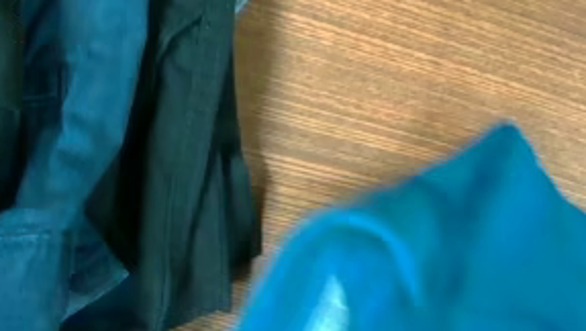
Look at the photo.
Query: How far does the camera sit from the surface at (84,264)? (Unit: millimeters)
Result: approximately 227 millimeters
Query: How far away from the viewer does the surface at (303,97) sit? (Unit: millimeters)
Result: approximately 316 millimeters
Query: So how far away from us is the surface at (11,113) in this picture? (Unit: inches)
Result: approximately 8.1 inches
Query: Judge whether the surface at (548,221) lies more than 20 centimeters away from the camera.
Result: yes
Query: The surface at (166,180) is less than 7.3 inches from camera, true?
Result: no
